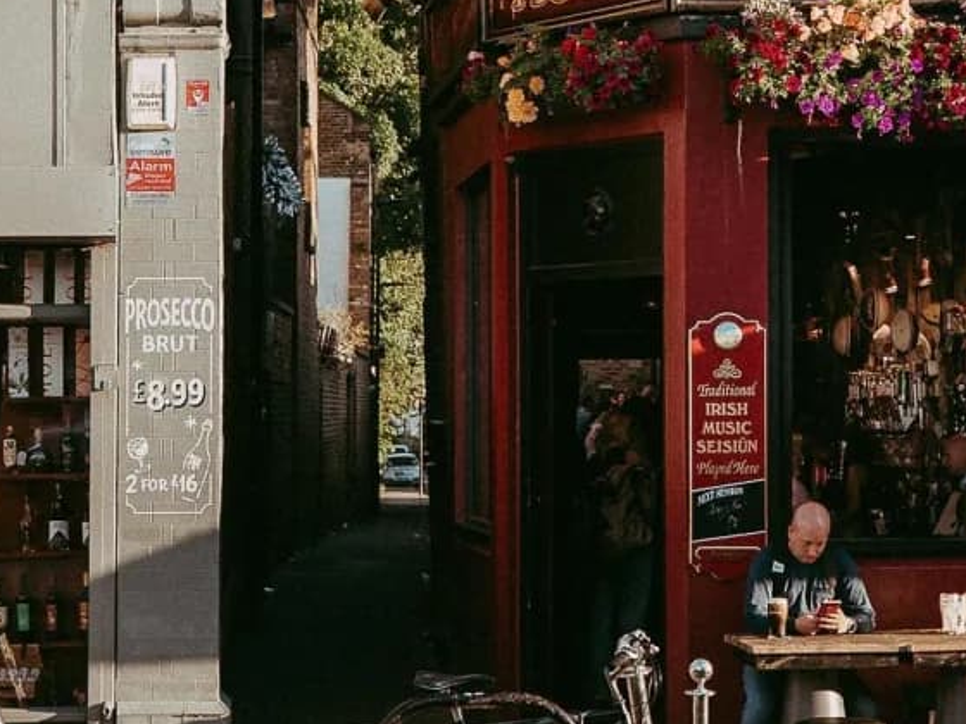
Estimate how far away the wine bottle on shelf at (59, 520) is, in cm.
1413.3
